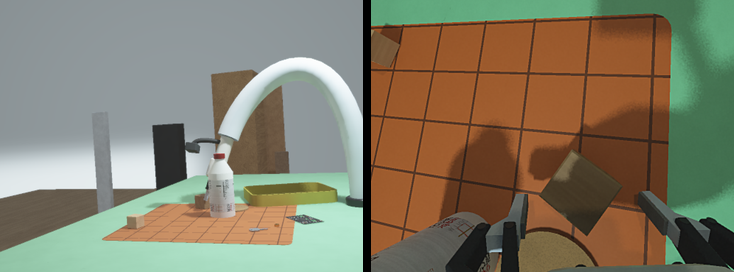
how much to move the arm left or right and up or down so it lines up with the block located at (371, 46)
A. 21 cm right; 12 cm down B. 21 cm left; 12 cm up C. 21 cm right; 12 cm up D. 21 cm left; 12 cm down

B. 21 cm left; 12 cm up

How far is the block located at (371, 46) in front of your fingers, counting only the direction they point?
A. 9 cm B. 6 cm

A. 9 cm

